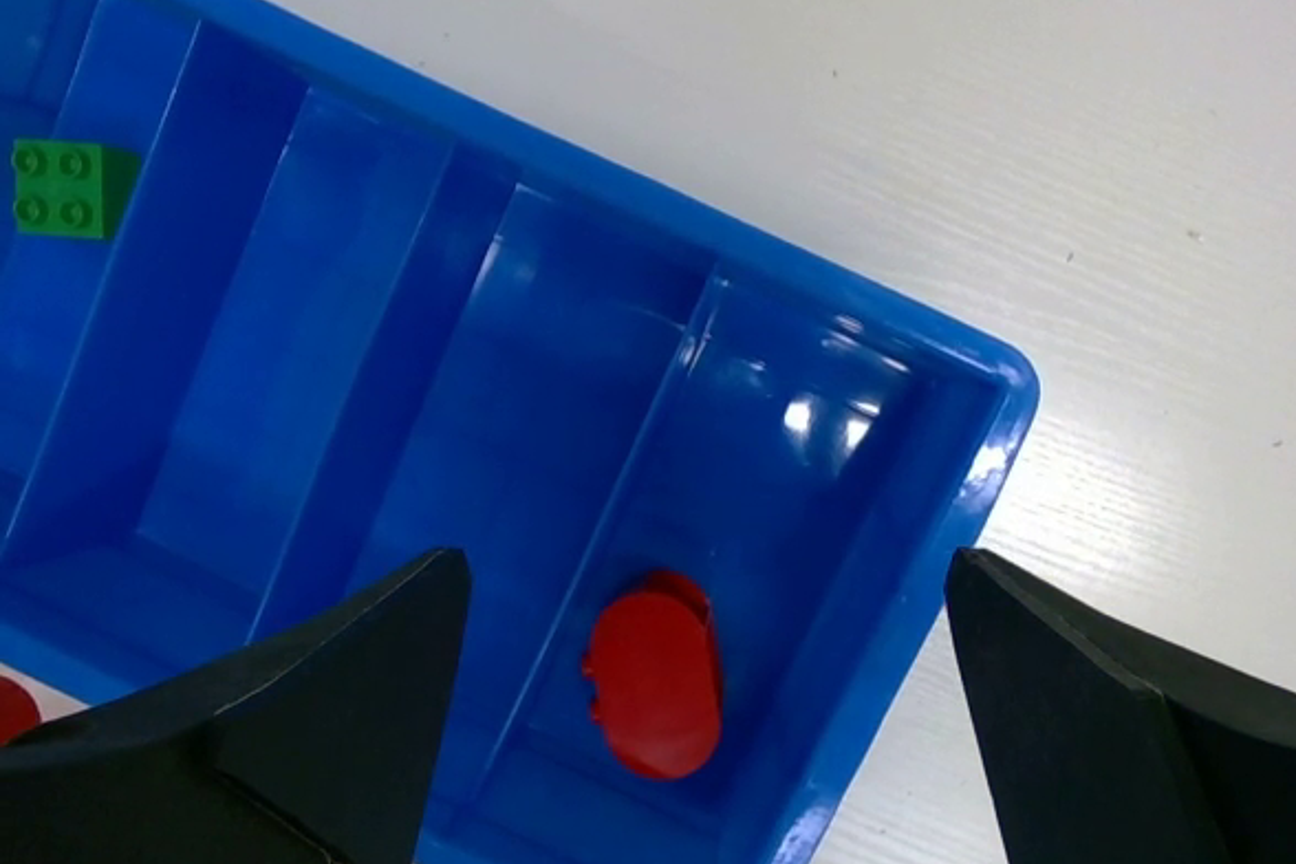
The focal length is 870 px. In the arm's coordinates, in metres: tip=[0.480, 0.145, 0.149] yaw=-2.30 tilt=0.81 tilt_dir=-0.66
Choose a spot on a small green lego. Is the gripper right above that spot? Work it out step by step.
Small green lego: pixel (71, 186)
Where the gripper would land: (742, 479)
Offset right in the picture ≈ -0.226 m
Offset up in the picture ≈ 0.103 m
Picture right, in the arm's axes = (cos(yaw), sin(yaw)) = (cos(-2.30), sin(-2.30)) = (-0.666, -0.746)
Picture up, in the arm's axes = (-sin(yaw), cos(yaw)) = (0.746, -0.666)
Move = offset right × picture right + offset up × picture up = -0.226 × (-0.666, -0.746) + 0.103 × (0.746, -0.666) = (0.227, 0.100) m
Target = tip + move = (0.480, 0.145) + (0.227, 0.100) = (0.707, 0.245) m
Distance to move = √(0.227² + 0.100²) = 0.248 m
Lined up (within 0.02 m)? 0.248 ≥ 0.02, so no
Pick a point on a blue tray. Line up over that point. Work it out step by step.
Blue tray: pixel (384, 325)
Where the gripper would land: (742, 479)
Offset right in the picture ≈ -0.103 m
Offset up in the picture ≈ 0.052 m
Picture right, in the arm's axes = (cos(yaw), sin(yaw)) = (cos(-2.30), sin(-2.30)) = (-0.666, -0.746)
Picture up, in the arm's axes = (-sin(yaw), cos(yaw)) = (0.746, -0.666)
Move = offset right × picture right + offset up × picture up = -0.103 × (-0.666, -0.746) + 0.052 × (0.746, -0.666) = (0.107, 0.042) m
Target = tip + move = (0.480, 0.145) + (0.107, 0.042) = (0.587, 0.187) m
Distance to move = √(0.107² + 0.042²) = 0.115 m
Lined up already (within 0.02 m)? 0.115 ≥ 0.02, so no
